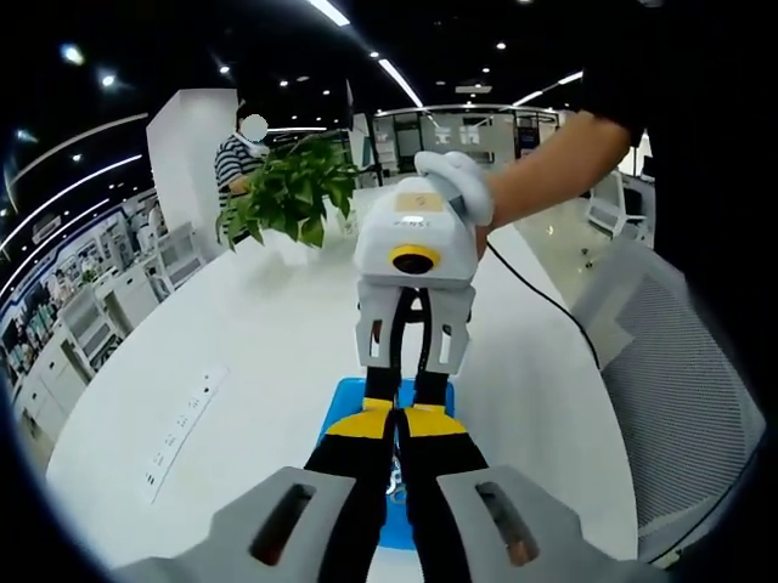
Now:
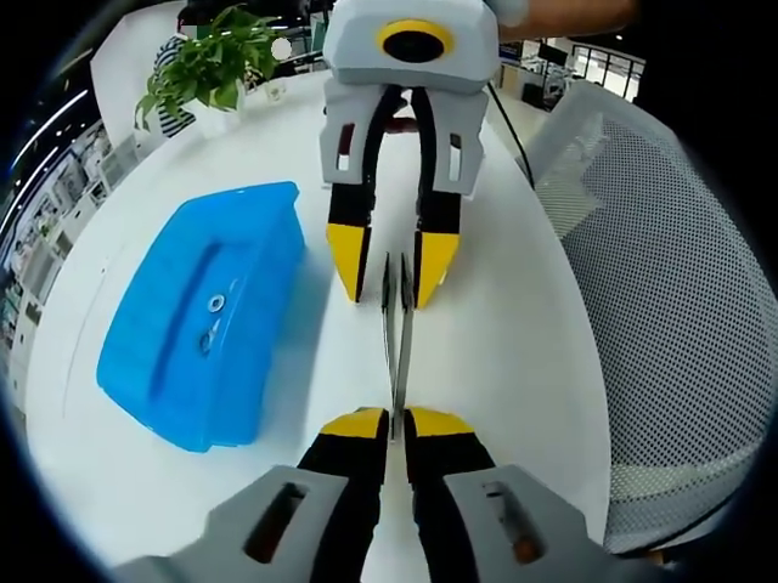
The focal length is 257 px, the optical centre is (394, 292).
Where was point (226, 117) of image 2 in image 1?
[309, 251]
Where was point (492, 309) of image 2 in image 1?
[567, 437]
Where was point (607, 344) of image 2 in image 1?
[635, 436]
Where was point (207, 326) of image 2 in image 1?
hidden
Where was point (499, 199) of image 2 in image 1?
[564, 355]
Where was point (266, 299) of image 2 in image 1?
hidden
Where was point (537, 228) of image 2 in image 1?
[590, 373]
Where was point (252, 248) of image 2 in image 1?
hidden
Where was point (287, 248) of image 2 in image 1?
hidden
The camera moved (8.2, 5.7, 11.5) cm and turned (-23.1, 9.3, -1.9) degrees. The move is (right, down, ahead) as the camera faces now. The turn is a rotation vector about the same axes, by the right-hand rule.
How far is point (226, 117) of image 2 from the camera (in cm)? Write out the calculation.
Same point in image 1: (309, 251)
Lens distortion: too large to triangulate
Depth by eye ~ 41.4 cm
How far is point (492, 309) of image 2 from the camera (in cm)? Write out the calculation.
Same point in image 1: (567, 437)
Lens distortion: too large to triangulate
Depth by eye ~ 15.7 cm
